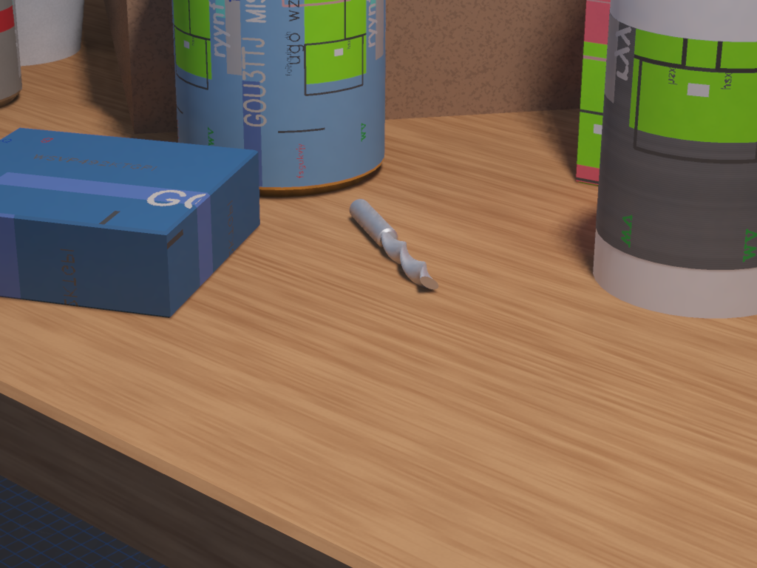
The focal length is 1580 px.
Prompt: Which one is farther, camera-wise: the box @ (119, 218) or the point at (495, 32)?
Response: point at (495, 32)

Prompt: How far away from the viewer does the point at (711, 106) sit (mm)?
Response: 429

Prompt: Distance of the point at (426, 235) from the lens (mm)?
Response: 511

